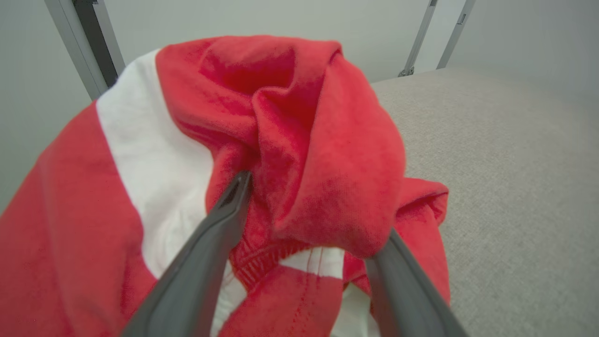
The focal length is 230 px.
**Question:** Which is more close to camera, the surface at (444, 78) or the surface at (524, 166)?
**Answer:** the surface at (524, 166)

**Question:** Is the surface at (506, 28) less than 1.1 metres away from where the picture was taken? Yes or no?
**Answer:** yes

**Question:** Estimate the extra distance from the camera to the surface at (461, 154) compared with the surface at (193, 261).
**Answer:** about 0.22 metres

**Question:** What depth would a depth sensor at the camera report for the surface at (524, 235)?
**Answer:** about 0.20 metres

